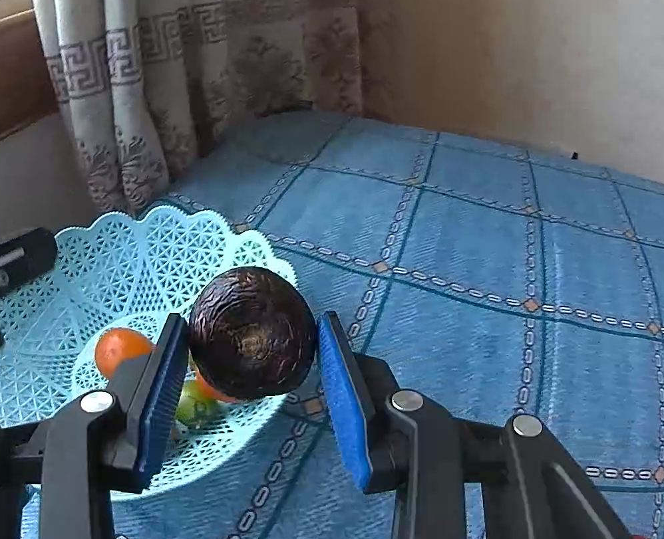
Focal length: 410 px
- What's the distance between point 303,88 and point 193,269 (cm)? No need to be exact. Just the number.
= 44
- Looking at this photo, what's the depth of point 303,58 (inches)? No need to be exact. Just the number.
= 23
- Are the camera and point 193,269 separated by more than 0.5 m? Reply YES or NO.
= NO.
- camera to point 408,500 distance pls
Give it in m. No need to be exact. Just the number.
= 0.06
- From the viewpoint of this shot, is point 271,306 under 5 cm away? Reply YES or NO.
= NO.
